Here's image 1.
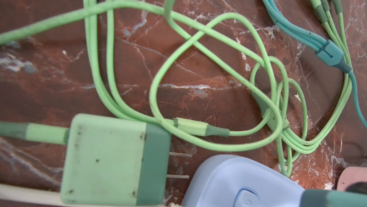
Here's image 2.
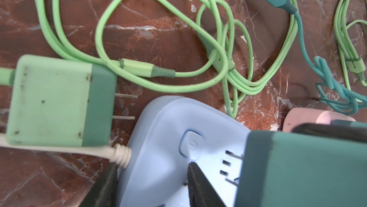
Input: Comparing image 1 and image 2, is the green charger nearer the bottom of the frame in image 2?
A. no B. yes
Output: A. no
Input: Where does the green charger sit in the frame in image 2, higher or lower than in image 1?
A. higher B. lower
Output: A. higher
